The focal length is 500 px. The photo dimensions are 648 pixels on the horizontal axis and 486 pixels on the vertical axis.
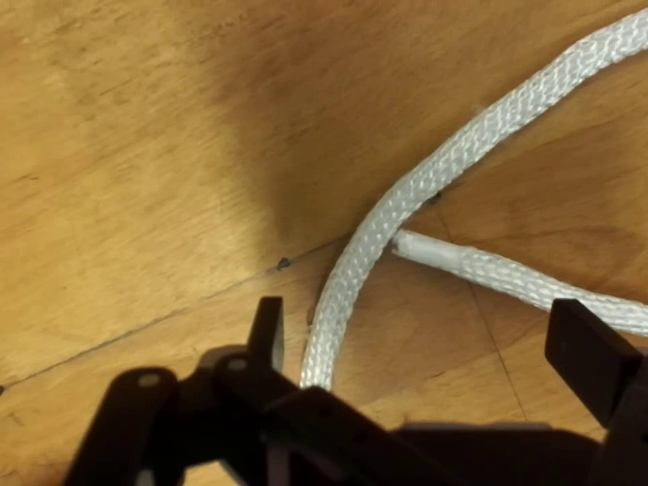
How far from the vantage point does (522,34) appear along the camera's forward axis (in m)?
0.190

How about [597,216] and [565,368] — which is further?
[597,216]

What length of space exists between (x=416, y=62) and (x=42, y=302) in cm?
18.7

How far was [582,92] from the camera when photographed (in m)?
0.195

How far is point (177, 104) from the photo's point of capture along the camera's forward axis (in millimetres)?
197

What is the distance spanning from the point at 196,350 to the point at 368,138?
0.390ft

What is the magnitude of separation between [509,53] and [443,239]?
7.7 cm

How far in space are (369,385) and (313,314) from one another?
0.137ft

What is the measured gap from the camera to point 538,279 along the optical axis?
0.657ft

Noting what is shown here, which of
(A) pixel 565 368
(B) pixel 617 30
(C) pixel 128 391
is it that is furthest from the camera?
(B) pixel 617 30

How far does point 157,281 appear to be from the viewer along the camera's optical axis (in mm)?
213

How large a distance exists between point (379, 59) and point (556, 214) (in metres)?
0.097

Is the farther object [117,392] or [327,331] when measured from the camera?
[327,331]

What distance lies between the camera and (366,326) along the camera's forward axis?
216mm

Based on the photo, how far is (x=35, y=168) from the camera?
0.204 meters

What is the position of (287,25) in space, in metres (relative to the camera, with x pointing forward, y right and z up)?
(0.190, -0.014, 0.083)

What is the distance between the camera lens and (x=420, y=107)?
0.645 ft

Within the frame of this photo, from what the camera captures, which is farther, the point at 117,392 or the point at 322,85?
the point at 322,85

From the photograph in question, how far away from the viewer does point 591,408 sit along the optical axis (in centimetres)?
13.4

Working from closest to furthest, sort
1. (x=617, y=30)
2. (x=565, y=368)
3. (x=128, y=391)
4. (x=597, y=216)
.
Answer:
(x=128, y=391)
(x=565, y=368)
(x=617, y=30)
(x=597, y=216)

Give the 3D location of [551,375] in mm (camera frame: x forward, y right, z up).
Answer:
(221, 101, -59)

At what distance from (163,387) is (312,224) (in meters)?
0.114

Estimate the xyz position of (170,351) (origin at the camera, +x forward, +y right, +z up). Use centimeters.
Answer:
(22.0, -6.8, -4.8)
